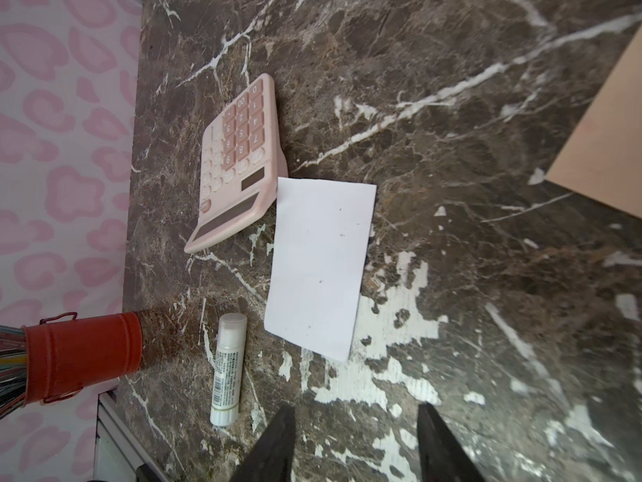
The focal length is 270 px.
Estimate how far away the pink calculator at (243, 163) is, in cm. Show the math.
True span ~ 14.3 cm
Opposite edges: (232, 234), (258, 77)
Apparent span = sqrt((258 - 232)**2 + (234 - 77)**2) = 159 px
Distance = focal length * true span / apparent span = 270 * 14.3 / 159 = 24.3 cm
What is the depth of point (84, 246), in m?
0.486
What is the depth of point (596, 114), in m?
0.129
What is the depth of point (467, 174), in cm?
16.2
